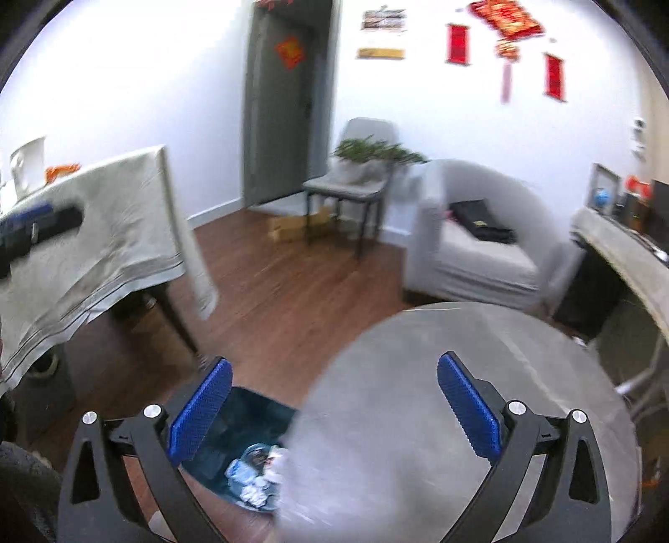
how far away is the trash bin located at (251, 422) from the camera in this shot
It's about 54.3 centimetres away.

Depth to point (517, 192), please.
It's about 106.0 centimetres away.

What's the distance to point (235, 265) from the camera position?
139.2 centimetres or so.

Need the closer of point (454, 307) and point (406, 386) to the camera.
It's point (406, 386).

